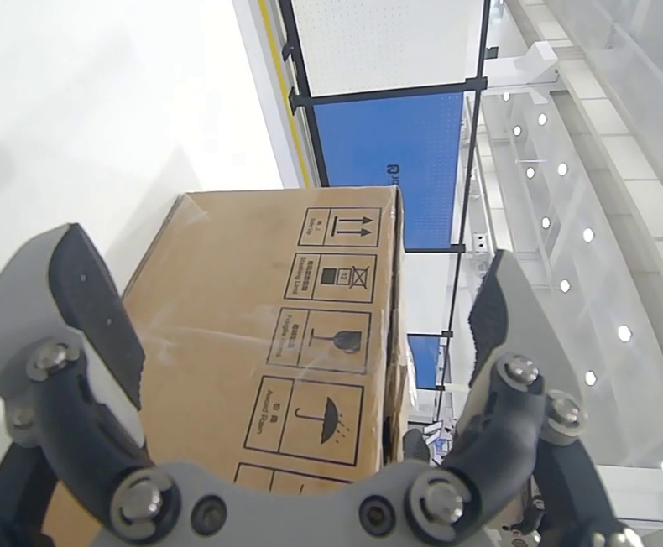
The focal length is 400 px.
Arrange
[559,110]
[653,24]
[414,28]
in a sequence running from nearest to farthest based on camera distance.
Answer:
[414,28] → [653,24] → [559,110]

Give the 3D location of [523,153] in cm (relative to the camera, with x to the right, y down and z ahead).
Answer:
(334.6, -209.0, 709.7)

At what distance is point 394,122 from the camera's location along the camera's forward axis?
246.5 centimetres

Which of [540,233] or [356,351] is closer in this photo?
[356,351]

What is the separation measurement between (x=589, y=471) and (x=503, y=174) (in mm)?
7776

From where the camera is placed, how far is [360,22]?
6.606ft

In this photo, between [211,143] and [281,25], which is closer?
[211,143]

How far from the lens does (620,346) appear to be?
5385mm

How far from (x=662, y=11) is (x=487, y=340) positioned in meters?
6.641

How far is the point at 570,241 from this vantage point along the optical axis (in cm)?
619.2

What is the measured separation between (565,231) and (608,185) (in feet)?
2.786

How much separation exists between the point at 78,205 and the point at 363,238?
0.160 m

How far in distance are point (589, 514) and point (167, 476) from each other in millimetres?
71

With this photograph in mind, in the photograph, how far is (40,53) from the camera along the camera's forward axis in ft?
0.554

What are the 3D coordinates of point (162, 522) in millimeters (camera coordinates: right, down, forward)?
(-24, 36, 58)

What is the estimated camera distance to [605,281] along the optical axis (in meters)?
5.657

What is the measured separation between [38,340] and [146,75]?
0.234 metres

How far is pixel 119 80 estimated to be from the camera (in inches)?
8.74

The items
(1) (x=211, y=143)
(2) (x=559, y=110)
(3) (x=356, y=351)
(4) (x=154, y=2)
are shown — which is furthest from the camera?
(2) (x=559, y=110)

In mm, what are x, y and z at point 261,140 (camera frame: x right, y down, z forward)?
(-80, -153, 446)

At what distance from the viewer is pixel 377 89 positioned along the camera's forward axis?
231.0 cm

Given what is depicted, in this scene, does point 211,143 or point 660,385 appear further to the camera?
point 660,385

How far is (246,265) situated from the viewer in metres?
0.236
